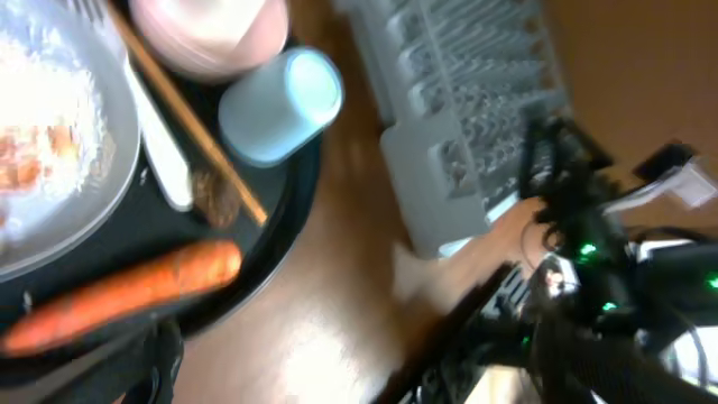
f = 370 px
To be in line with the chopstick near 160,82, the fingertips should slide 0.148 m left.
Distance from the claw tips to the orange carrot near 195,269 is estimated at 0.179 m.
Measured from the fingertips, the grey plate near 40,21 is 0.274 m away.
As shown by the wrist cam, the gripper reaches the chopstick near 160,82 in aim by moving up.
The chopstick near 160,82 lies ahead of the gripper tips, along the gripper axis, by 0.210 m.
